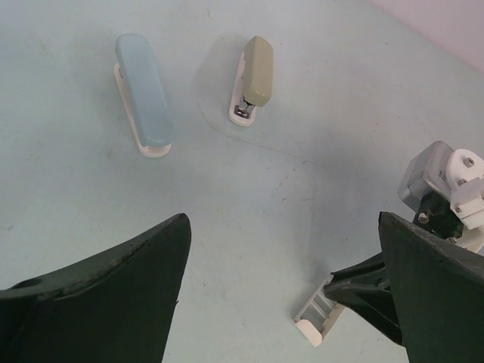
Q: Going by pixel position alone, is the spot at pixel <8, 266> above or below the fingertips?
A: below
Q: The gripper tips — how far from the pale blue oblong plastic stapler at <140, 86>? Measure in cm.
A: 20.9 cm
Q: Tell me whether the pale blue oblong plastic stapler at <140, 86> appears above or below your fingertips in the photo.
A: above
